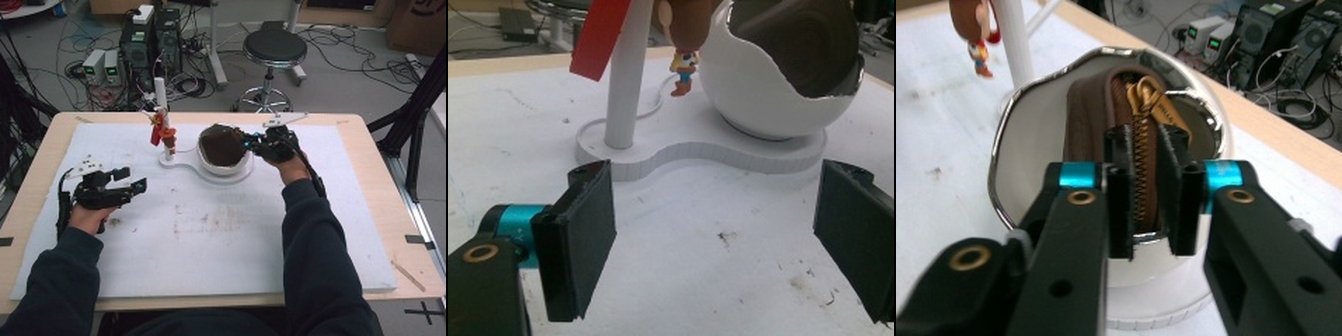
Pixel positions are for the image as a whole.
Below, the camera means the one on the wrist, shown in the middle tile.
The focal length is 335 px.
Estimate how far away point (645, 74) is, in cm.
37.0
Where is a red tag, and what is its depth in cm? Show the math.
Pixel: (599, 35)
Opposite edges: (582, 26), (616, 39)
Span in the image = √((616 − 582)² + (39 − 26)²) = 36 px
Real span ≈ 1.8 cm
Distance = focal length × real span / span in the image = 335 × 1.8 / 36 = 16.8 cm
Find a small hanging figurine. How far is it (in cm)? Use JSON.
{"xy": [684, 68], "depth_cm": 18.2}
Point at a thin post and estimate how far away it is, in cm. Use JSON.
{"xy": [625, 80], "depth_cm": 20.5}
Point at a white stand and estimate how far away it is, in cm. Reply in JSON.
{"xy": [707, 153], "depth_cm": 26.9}
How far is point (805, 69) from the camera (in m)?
0.26
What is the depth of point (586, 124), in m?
0.24
